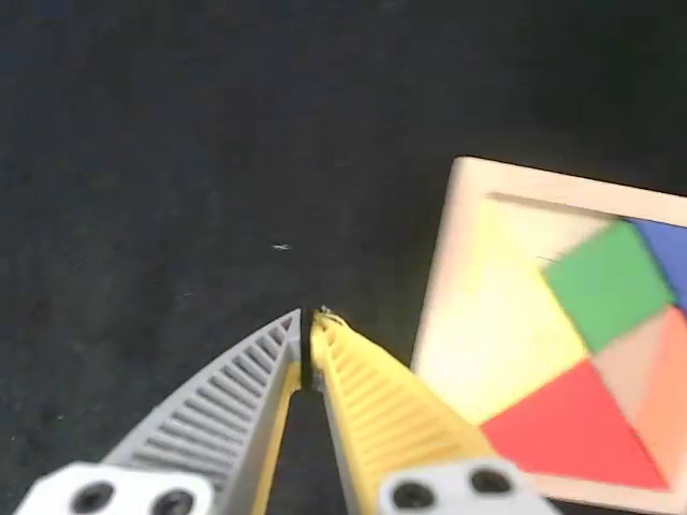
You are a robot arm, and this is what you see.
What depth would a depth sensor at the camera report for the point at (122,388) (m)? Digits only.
0.180
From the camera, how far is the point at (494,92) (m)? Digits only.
0.160
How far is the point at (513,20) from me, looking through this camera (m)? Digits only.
0.155
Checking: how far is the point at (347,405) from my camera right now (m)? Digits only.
0.095
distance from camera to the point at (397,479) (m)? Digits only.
0.073
